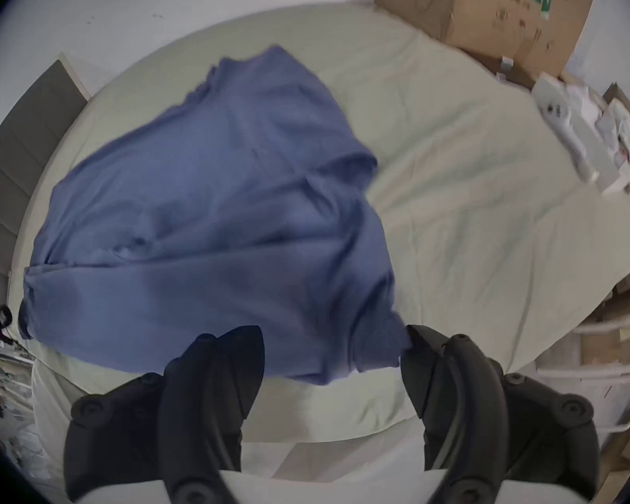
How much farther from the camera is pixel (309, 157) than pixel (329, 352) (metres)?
0.04 m.
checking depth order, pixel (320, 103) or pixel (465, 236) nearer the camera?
Pixel (465, 236).
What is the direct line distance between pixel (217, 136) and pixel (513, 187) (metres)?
0.34 m.
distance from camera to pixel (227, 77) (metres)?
0.26 m.
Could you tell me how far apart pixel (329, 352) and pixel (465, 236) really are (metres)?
0.15 m.
